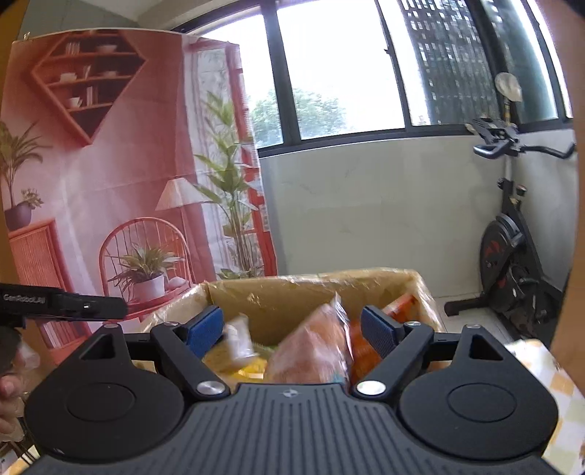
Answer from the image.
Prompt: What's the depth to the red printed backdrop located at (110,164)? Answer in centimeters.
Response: I'd estimate 83.7 centimeters.

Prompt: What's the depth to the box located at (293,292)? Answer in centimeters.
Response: I'd estimate 33.6 centimeters.

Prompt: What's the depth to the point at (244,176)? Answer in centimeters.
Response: I'd estimate 132.0 centimeters.

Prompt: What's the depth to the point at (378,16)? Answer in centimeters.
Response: I'd estimate 126.3 centimeters.

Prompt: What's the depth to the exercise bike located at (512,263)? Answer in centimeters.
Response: I'd estimate 89.0 centimeters.

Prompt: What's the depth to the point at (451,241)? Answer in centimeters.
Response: I'd estimate 139.9 centimeters.

